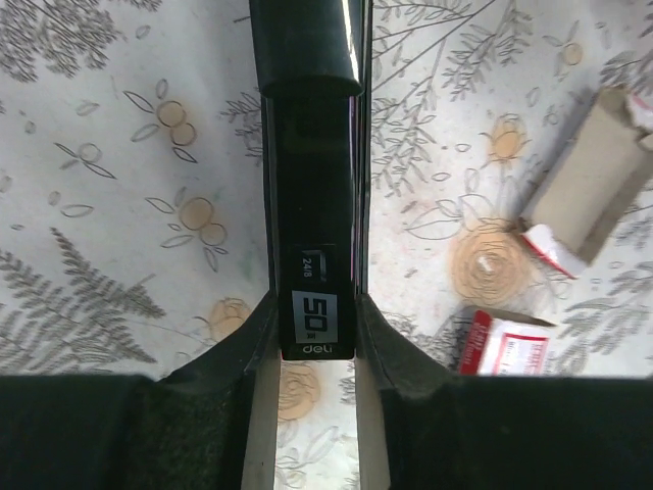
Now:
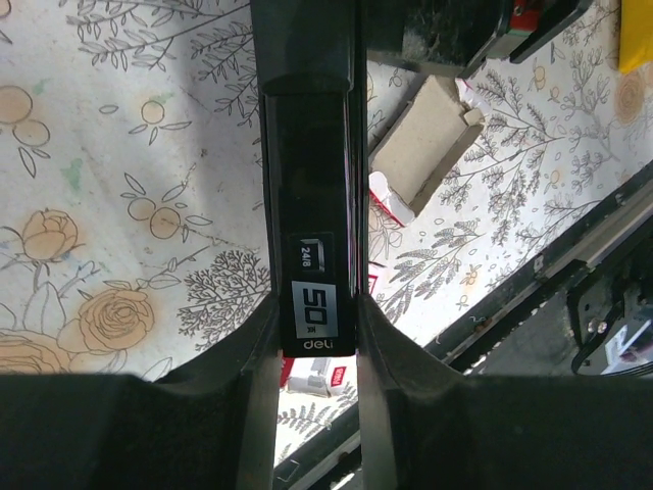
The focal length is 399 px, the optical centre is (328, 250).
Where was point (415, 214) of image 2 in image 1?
[587, 262]
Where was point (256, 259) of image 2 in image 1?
[411, 326]
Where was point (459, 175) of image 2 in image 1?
[639, 208]
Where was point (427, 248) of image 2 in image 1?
[602, 297]
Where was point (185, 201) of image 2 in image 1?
hidden
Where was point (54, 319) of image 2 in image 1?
hidden
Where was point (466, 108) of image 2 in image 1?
[644, 132]
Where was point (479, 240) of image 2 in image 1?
out of view
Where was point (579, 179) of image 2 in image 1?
out of view
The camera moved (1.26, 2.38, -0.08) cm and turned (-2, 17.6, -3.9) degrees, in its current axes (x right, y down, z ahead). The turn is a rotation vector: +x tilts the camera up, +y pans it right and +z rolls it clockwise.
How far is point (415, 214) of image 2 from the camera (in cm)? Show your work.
Same point in image 1: (587, 262)
Lens distortion: small
Corrected for the turn = (587, 262) rotated by (2, -17.6, 3.9) degrees = (437, 259)
Parallax in y = 259 - 214 = 45 px
Pixels from centre = 259 - 250 = 9 px
Depth = (focal length * move down - pixels from centre * move ahead) / parallax = (399 * 2.38 - 9 * (-0.08)) / 45 = (949.62 - (-0.72)) / 45 = 950.34 / 45 = 21.1 cm
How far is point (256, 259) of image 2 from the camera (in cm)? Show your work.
Same point in image 1: (411, 326)
Lens distortion: small
Corrected for the turn = (411, 326) rotated by (2, -17.6, 3.9) degrees = (282, 312)
Parallax in y = 312 - 259 = 53 px
Pixels from centre = 312 - 250 = 62 px
Depth = (focal length * move down - pixels from centre * move ahead) / parallax = (399 * 2.38 - 62 * (-0.08)) / 53 = (949.62 - (-4.96)) / 53 = 954.58 / 53 = 18.0 cm
